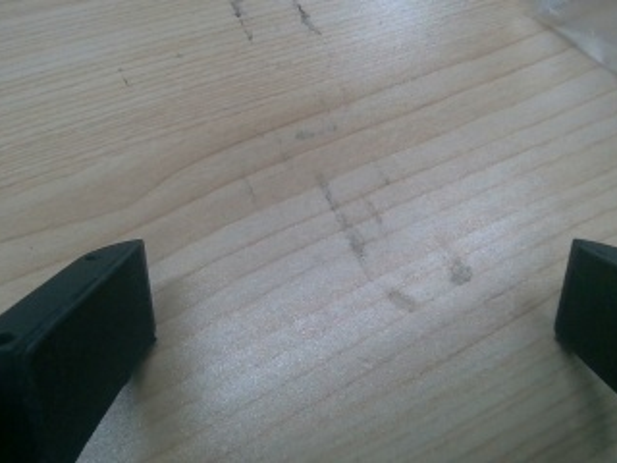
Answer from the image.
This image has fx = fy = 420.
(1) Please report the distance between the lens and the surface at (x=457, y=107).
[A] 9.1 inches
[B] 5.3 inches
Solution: [B]
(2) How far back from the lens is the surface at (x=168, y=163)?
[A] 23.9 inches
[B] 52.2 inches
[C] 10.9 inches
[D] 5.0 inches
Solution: [D]
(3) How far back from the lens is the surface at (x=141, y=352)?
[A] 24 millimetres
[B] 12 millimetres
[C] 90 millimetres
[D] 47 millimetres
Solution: [C]
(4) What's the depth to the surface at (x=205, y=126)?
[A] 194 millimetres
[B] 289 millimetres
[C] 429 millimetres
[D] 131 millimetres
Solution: [D]
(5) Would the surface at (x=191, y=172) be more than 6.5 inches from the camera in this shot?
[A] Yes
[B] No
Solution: [B]
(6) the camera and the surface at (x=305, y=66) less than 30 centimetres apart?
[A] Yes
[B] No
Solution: [A]
